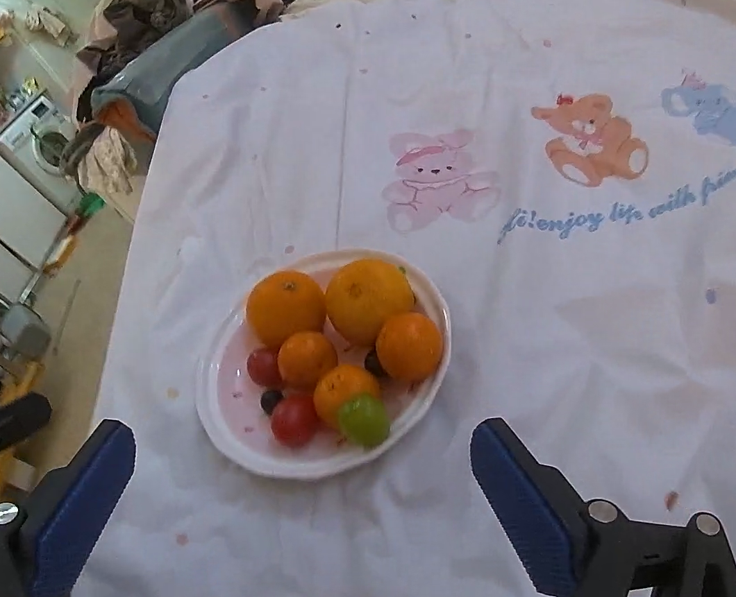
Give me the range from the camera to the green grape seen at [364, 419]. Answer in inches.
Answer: 9.5 inches
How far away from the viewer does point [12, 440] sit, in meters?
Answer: 0.133 meters
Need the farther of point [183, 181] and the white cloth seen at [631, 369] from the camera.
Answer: point [183, 181]
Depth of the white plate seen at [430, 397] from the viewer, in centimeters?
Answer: 25.1 centimeters
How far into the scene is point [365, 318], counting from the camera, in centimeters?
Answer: 28.7 centimeters
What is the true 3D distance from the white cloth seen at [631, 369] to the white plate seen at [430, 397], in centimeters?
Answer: 13.0 centimeters
